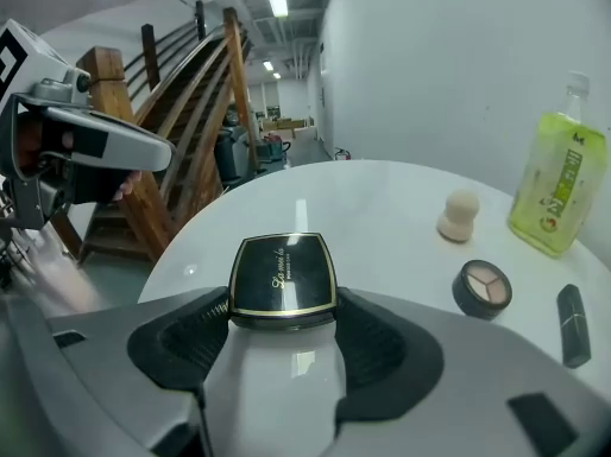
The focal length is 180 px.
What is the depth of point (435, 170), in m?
0.317
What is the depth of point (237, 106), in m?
2.427
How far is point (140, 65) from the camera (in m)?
1.982
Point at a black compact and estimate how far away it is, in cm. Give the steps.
Pixel: (282, 278)
Opposite edges: (229, 282), (334, 277)
Size in pixels = sqrt((334 - 229)^2 + (282 - 277)^2) = 105 px
Real size: about 6.2 cm
Depth = focal length * real size / size in pixels = 180 * 6.2 / 105 = 10.6 cm
